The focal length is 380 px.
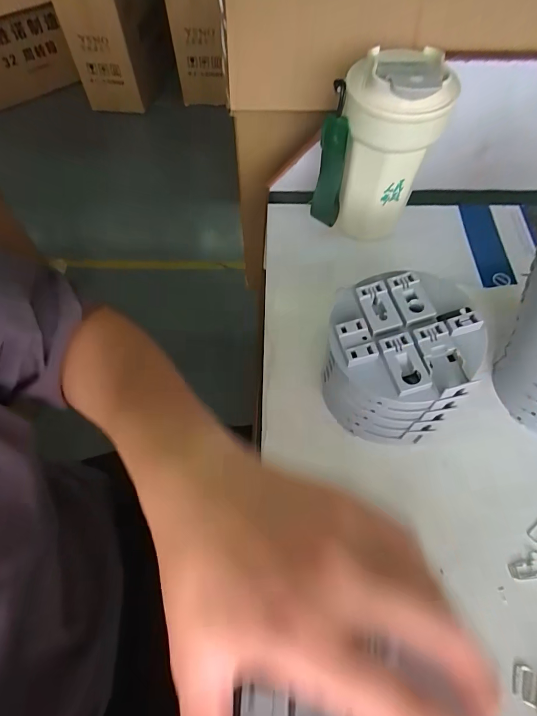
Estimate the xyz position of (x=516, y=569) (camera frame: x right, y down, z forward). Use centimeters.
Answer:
(16.6, 14.1, 25.4)

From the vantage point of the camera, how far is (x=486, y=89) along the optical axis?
35.6 centimetres

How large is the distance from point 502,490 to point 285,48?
1.846 feet

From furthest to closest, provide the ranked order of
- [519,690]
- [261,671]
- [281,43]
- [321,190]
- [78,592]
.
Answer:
[281,43] → [321,190] → [78,592] → [519,690] → [261,671]

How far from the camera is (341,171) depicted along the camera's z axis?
0.35 m

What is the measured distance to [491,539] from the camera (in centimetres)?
26.2

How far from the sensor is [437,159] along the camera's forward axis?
41.2 centimetres

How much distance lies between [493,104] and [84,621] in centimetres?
59.8

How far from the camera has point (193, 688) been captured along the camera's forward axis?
15.8 centimetres

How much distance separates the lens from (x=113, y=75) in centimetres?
173.4

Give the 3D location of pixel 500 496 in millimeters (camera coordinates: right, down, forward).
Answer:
(169, 101, 277)

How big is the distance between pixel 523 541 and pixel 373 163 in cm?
31.5

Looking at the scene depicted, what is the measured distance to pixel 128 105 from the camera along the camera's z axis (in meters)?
1.87

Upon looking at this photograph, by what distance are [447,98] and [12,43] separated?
2.25m

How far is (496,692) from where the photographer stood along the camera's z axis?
137mm

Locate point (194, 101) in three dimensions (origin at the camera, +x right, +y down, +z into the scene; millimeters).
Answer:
(-400, -1382, 2046)

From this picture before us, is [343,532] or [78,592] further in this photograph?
[78,592]

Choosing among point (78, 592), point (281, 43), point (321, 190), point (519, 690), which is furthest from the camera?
point (281, 43)

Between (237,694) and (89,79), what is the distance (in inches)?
92.87

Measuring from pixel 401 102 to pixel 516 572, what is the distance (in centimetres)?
34.0

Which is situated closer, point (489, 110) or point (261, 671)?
point (261, 671)

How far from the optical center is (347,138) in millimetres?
324
